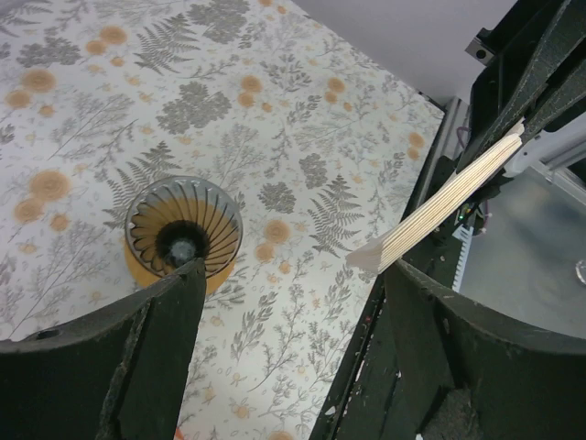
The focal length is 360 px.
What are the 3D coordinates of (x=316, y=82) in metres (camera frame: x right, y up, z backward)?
(0.036, 0.275, -0.714)

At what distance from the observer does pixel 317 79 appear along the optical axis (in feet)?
2.359

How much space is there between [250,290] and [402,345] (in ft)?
1.312

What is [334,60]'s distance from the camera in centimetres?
76.1

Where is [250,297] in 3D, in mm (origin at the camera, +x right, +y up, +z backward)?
(-68, -107, -505)

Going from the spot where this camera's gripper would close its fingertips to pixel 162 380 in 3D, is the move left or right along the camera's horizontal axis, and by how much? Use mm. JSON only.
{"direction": "left", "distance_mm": 37}

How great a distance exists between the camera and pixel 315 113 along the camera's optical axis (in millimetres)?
682

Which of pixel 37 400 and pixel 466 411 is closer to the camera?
pixel 37 400

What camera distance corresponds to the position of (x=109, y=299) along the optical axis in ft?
1.455

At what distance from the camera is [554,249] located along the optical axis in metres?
0.770

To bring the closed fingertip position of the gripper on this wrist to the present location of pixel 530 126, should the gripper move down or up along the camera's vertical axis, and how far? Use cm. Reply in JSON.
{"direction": "up", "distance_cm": 6.8}

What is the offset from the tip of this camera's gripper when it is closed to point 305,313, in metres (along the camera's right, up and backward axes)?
(0.012, -0.116, -0.374)

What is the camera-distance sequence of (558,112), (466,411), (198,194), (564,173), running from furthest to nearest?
1. (564,173)
2. (198,194)
3. (558,112)
4. (466,411)

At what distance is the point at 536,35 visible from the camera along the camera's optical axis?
193 mm

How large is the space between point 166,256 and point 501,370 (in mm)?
370

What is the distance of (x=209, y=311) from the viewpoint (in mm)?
479

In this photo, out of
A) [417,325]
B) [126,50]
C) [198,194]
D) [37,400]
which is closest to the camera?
[37,400]

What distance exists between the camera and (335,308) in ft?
1.781

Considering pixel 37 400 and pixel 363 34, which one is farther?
pixel 363 34

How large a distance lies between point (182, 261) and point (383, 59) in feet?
2.279

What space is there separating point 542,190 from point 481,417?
0.941 m

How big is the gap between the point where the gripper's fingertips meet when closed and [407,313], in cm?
5.0

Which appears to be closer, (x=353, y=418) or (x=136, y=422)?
(x=136, y=422)

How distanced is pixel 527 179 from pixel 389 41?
454mm

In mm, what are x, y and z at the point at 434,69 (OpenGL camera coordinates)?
(314, 350, -822)

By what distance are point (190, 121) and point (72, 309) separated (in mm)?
323

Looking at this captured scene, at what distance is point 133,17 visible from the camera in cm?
62.0
